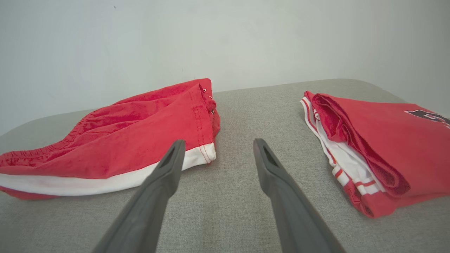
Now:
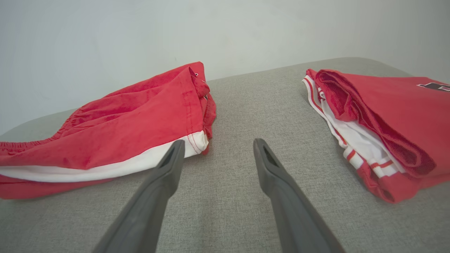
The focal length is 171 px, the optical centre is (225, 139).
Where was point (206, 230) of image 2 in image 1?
[207, 234]
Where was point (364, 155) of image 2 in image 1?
[350, 174]
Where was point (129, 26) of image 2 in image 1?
[141, 37]
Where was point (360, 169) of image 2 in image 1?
[346, 187]
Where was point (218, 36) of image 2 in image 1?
[225, 51]
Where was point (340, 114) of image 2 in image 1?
[332, 135]
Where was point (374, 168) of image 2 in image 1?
[358, 187]
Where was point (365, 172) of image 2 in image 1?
[350, 189]
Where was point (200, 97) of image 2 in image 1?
[208, 112]
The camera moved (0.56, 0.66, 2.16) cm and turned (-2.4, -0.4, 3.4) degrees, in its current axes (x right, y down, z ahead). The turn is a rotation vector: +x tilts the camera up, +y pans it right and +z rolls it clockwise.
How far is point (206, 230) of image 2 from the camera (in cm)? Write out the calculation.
In image 1: (207, 234)
Lens distortion: small
Corrected for the turn = (207, 234) rotated by (2.4, 0.4, -3.4) degrees = (214, 226)
Shift in x = 214 - 206 = 8 px, too small to triangulate
Depth ≈ 14.8 cm
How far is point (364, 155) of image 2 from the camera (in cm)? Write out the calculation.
In image 1: (350, 174)
Lens distortion: small
Corrected for the turn = (350, 174) rotated by (2.4, 0.4, -3.4) degrees = (353, 159)
Shift in x = 353 - 364 = -11 px
Pixels from centre = 353 - 225 = 128 px
Depth = (focal length × move right - pixels from centre × move ahead) / shift = (171 × 0.56 - 128 × 2.16) / (-11) = (95.76 - 276.48) / (-11) = -180.72 / (-11) = 16.4 cm
